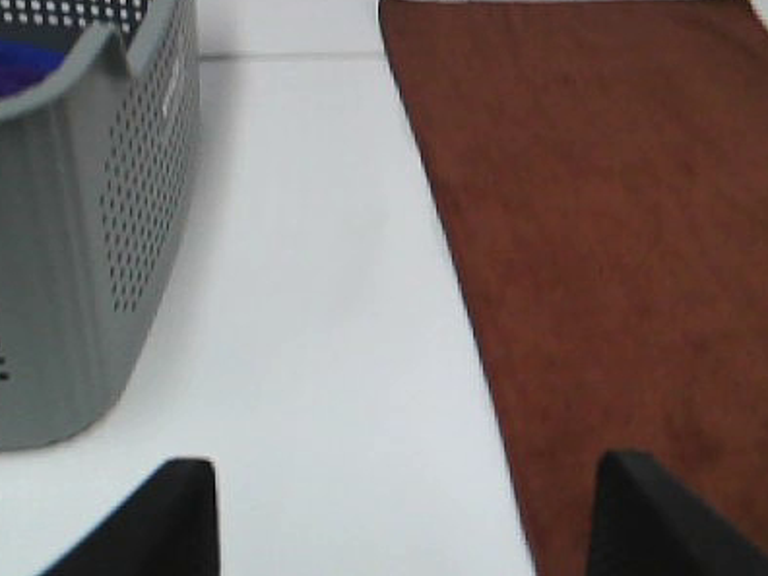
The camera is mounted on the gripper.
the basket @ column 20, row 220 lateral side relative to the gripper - left
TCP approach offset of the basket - 24.1 centimeters
